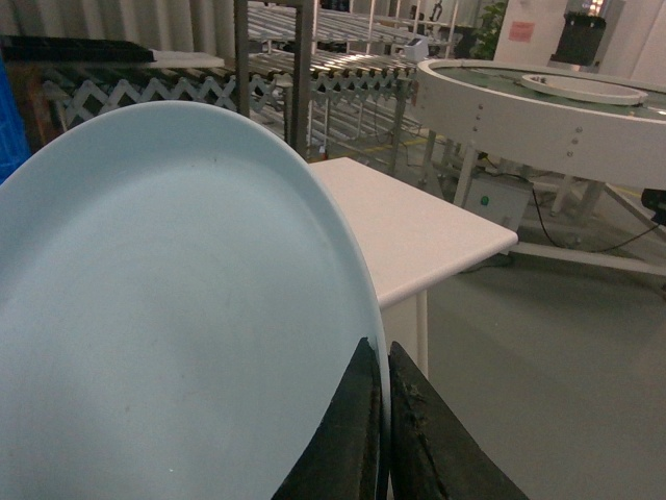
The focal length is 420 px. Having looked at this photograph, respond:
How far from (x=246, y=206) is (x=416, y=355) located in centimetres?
87.1

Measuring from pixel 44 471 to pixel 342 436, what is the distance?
11.6 centimetres

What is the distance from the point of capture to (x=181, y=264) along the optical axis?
0.445ft

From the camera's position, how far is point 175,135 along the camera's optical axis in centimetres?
13.7

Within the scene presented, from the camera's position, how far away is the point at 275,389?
10.8 centimetres

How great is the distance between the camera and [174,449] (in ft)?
0.398

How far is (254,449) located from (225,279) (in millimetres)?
50

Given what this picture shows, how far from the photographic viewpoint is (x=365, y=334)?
4.39 inches

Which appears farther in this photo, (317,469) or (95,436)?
(95,436)

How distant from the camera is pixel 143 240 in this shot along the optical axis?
14.3 centimetres

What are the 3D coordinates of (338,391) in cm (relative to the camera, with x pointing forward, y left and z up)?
(8.0, 0.0, -2.5)

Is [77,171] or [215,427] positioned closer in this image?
[215,427]

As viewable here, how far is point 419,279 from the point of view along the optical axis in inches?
25.10

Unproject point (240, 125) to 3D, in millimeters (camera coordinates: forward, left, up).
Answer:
(123, 29, 40)

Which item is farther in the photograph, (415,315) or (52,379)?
(415,315)

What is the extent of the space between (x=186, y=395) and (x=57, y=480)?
0.048 metres

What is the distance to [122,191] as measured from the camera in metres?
0.149

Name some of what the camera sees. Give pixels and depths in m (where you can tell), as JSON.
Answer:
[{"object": "blue tray", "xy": [156, 313], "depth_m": 0.135}, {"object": "table", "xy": [406, 224]}]
